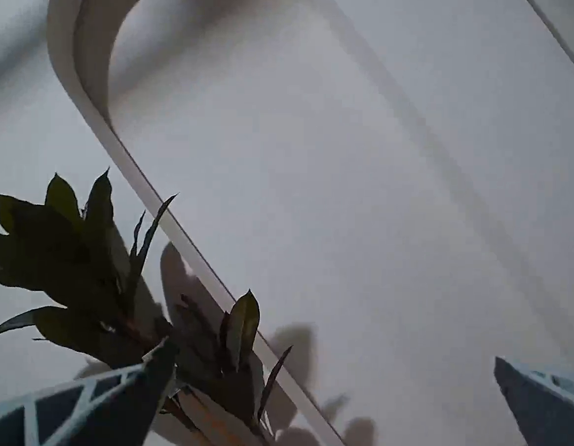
Does the gap between the lens and pixel column 493, row 134 exceed 0.6 m?
Yes

Can you estimate how far pixel column 450, row 356 is from the potted plant located at column 221, row 381 (meters)?
0.76 m

What's the depth of the potted plant located at column 221, row 381 in this frame (meters)?
1.29 m

